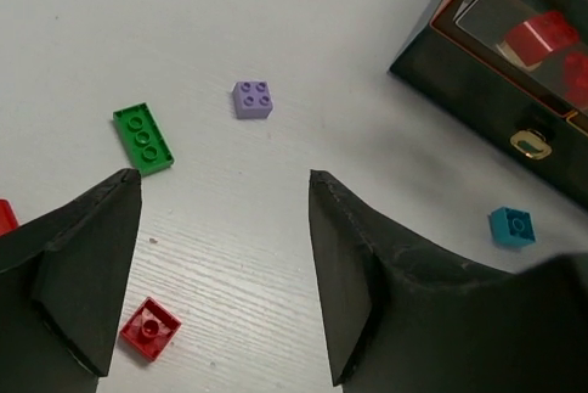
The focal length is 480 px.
If the lavender cube located at x=253, y=102 slid into the green brick located at x=147, y=151, which way would the green brick located at x=147, y=151 get knocked from the camera's view, left or right?
(A) right
(B) left
B
After releasing the green brick located at x=147, y=151, which way in the camera image should the wrist move to get to the lavender cube located at x=253, y=102, left or right?
(A) right
(B) left
A
